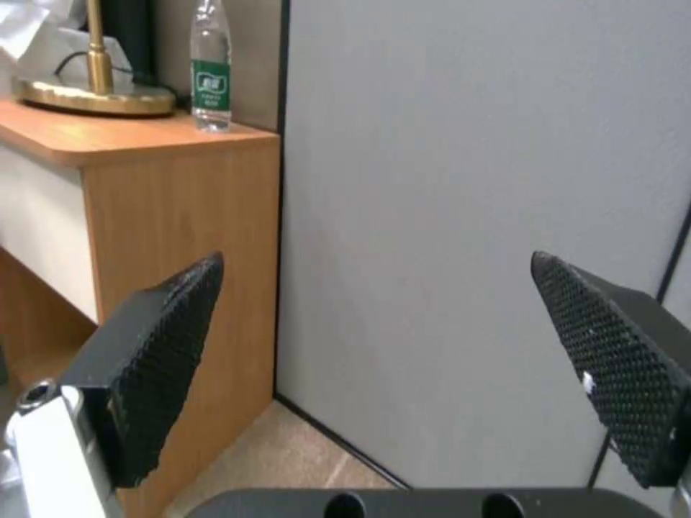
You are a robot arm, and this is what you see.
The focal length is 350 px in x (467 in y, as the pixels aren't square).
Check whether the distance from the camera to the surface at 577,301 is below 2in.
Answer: No.
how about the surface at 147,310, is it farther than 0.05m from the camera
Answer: Yes.
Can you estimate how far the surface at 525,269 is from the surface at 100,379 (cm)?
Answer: 47.8cm
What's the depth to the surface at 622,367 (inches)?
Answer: 3.2in from the camera.
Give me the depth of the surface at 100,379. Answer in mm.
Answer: Its depth is about 69mm.
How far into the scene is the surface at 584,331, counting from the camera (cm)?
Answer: The depth is 9.4cm.
